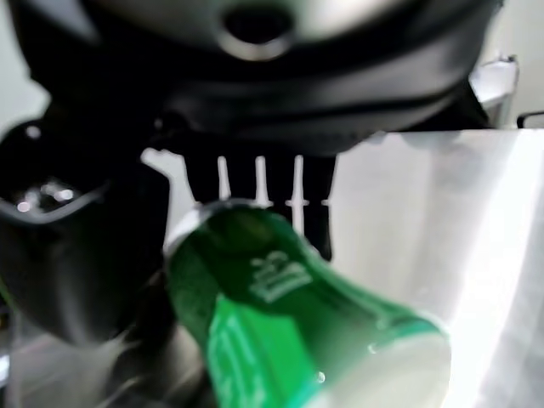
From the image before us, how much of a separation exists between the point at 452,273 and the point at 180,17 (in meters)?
0.185

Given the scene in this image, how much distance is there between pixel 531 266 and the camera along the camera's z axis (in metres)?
0.149

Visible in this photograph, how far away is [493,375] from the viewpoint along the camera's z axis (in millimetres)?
112

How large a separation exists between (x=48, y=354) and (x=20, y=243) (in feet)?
0.377

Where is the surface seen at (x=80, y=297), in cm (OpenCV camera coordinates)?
(-6.1, 2.7, 8.2)

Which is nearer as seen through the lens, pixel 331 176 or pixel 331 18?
pixel 331 18

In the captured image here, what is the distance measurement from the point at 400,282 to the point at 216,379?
131 mm

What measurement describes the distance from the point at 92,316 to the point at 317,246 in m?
0.106

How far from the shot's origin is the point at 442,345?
6.3 centimetres

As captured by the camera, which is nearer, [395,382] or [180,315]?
[395,382]

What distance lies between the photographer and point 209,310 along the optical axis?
77 millimetres

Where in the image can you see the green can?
(297, 332)

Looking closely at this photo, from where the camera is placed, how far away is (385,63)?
0.146ft

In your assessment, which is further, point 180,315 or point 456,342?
point 456,342

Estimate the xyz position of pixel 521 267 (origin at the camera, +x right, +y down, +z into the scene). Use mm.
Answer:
(150, 32, 150)

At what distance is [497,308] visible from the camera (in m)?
0.135

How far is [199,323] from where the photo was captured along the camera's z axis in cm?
7.9

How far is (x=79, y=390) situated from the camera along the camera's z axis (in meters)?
0.113
